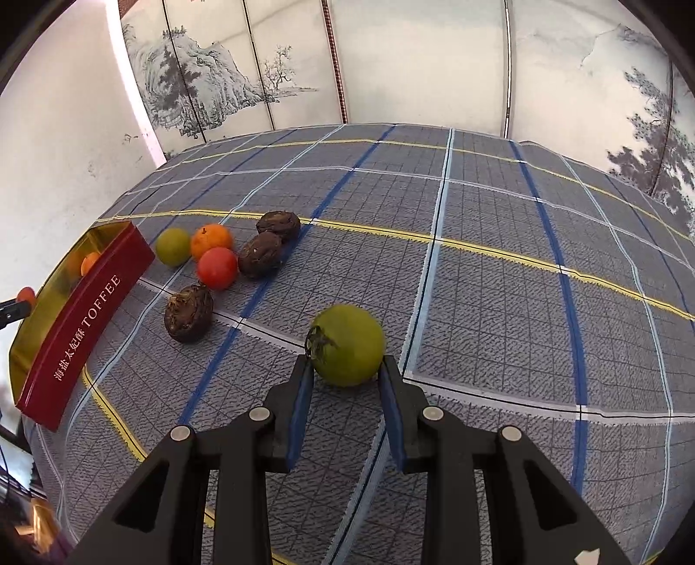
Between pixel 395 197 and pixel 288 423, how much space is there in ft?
0.694

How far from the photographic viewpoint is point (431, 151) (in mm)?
305

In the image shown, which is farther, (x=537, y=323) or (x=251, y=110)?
(x=251, y=110)

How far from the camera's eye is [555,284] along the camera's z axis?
14.4cm

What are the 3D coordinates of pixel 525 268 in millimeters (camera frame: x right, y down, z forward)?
(128, -19, 158)

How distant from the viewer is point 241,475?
53 millimetres

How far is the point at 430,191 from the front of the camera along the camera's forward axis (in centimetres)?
23.3

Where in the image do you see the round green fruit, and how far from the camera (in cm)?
(349, 344), 10.7 cm

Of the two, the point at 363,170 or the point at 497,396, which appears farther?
the point at 363,170

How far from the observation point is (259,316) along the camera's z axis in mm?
161

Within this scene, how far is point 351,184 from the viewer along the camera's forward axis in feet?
0.844

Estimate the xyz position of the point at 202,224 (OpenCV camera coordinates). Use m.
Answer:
(-0.158, -0.078, 0.257)

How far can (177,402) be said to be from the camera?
4.98 inches

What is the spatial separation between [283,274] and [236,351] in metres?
0.063

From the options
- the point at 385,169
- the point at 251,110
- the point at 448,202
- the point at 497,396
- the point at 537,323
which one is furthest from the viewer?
the point at 251,110

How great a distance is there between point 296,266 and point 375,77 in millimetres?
727

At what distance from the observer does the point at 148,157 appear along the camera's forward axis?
50.79 inches

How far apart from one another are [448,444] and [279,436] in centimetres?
5.0
